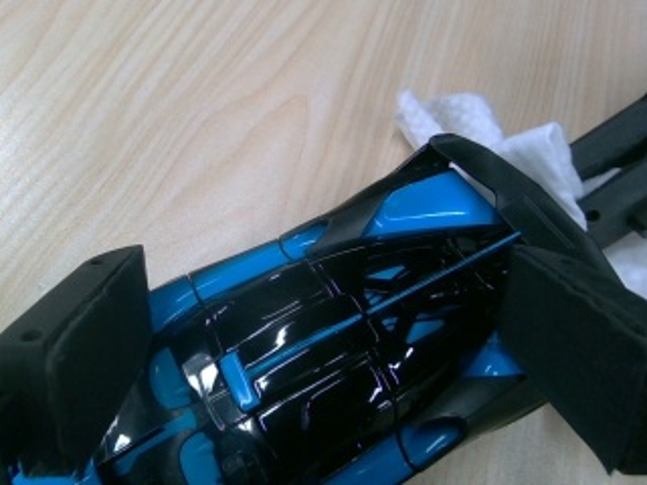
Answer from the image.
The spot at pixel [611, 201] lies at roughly 11.9cm from the camera.
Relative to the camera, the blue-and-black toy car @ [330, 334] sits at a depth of 8.9cm.
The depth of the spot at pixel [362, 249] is 10.6cm.
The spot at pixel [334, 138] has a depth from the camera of 16.2cm.
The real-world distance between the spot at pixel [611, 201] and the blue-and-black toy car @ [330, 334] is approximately 8.4cm.
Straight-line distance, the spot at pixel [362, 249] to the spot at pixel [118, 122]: 10.8cm.
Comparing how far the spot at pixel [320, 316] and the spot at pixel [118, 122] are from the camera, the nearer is the spot at pixel [320, 316].
